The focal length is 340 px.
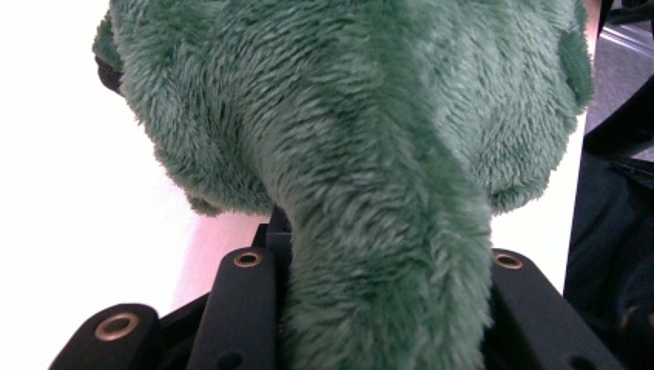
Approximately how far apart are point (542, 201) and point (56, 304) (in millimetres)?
300

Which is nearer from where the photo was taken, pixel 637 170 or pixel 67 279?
pixel 67 279

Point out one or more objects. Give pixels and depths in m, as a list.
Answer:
- toy (386, 293): 0.059 m

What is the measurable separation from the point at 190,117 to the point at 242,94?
0.016 metres

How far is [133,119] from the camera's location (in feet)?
0.673

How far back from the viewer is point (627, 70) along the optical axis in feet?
3.583

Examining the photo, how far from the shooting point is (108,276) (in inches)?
7.18

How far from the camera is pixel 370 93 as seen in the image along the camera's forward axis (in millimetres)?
66

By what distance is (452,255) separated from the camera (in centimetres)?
6.0

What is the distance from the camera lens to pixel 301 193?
2.67 inches

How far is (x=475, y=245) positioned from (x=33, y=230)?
0.225m

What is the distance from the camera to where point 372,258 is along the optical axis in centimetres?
6.2

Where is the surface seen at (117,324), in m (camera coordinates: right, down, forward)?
(-0.040, 0.027, 0.064)

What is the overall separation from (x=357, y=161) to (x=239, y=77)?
33mm

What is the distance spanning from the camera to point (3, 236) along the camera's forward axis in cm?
18.0

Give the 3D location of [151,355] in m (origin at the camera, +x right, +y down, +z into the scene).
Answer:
(-0.033, 0.032, 0.063)

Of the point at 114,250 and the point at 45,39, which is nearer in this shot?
the point at 114,250
